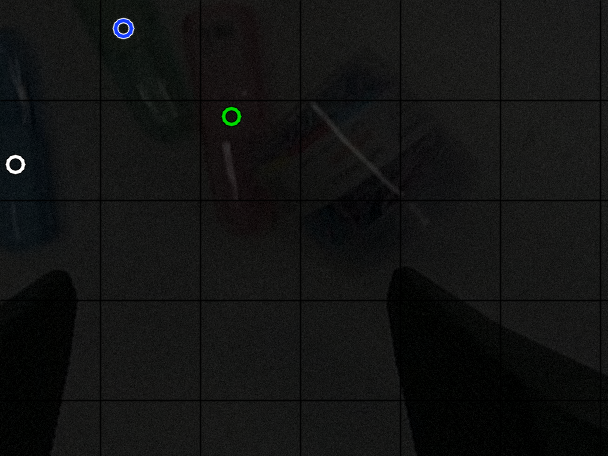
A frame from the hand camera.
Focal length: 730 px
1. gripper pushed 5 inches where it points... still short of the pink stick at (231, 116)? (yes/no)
no
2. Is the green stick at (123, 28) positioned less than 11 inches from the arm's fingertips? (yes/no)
yes
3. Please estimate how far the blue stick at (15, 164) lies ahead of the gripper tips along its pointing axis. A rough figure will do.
4 inches
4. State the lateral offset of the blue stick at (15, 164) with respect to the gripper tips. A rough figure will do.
left: 3 inches
